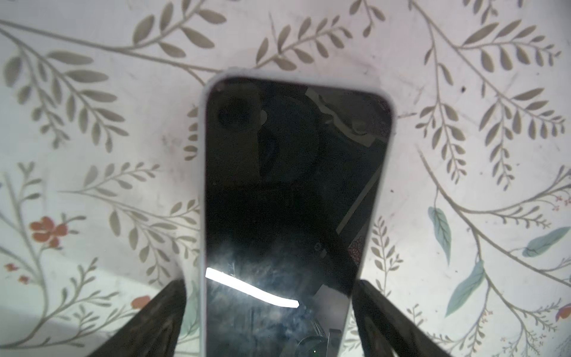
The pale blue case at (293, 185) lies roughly 4.9 centimeters from the fingertips.
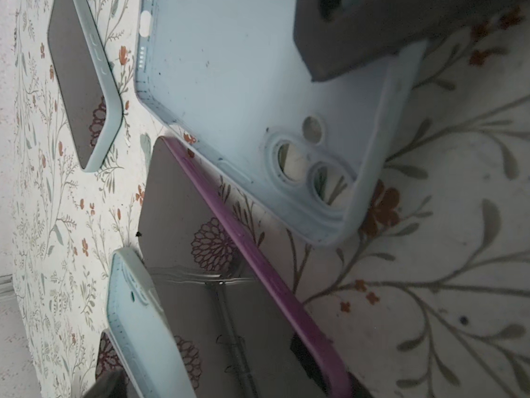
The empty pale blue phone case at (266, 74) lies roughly 9.9 centimeters from the fingertips.
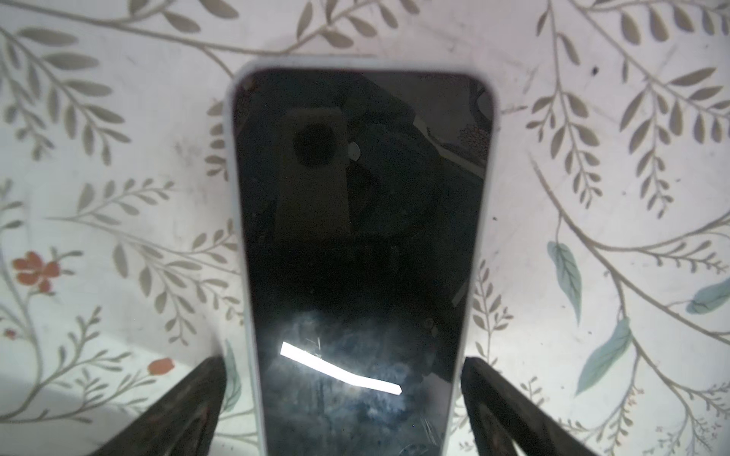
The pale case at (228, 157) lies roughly 8.0 centimeters from the fingertips.
